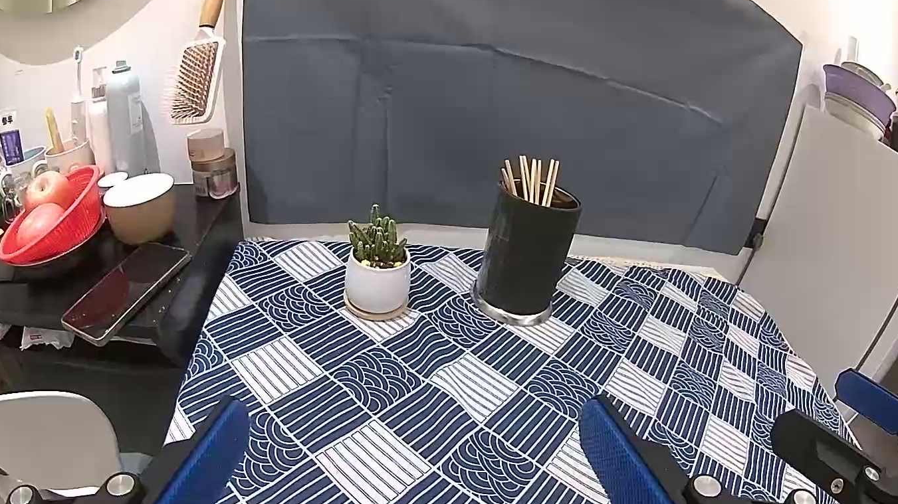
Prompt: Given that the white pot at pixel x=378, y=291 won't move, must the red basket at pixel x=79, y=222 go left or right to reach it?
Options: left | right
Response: right

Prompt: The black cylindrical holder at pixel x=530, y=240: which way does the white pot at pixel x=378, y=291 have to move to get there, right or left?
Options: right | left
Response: right

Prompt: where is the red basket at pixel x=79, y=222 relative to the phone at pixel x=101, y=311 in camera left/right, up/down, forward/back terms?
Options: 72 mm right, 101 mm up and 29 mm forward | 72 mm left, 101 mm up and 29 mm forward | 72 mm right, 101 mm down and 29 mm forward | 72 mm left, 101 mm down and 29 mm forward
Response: 72 mm left, 101 mm up and 29 mm forward

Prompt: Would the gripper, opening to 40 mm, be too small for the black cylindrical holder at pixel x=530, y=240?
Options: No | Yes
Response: Yes

